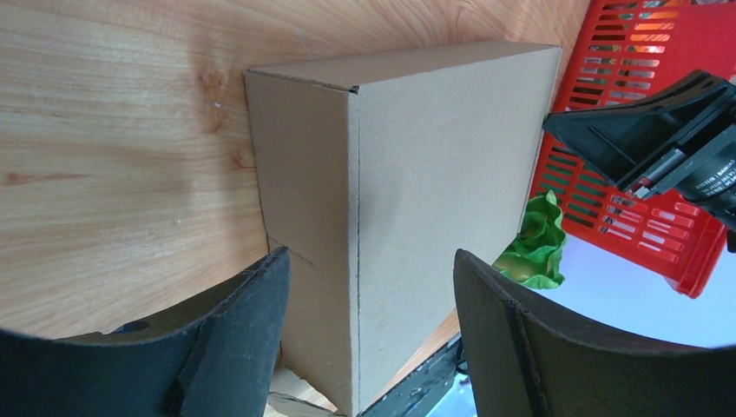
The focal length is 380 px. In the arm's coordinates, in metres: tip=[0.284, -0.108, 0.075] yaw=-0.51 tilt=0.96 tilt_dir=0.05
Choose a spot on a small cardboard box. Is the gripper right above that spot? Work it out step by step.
Small cardboard box: at (397, 134)
Where the gripper would land: (338, 241)
Offset right in the picture ~ 0.025 m
Offset up in the picture ~ 0.043 m
Picture right, in the arm's axes = (cos(yaw), sin(yaw)) = (cos(-0.51), sin(-0.51)) = (0.873, -0.488)
Picture up, in the arm's axes = (-sin(yaw), cos(yaw)) = (0.488, 0.873)
Move = offset right * picture right + offset up * picture up = 0.025 * (0.873, -0.488) + 0.043 * (0.488, 0.873) = (0.043, 0.025) m
Goal = tip + move = (0.284, -0.108) + (0.043, 0.025) = (0.327, -0.083) m
Length of the move = sqrt(0.043**2 + 0.025**2) = 0.050 m
Lined up (within 0.02 m)? 0.050 >= 0.02, so no
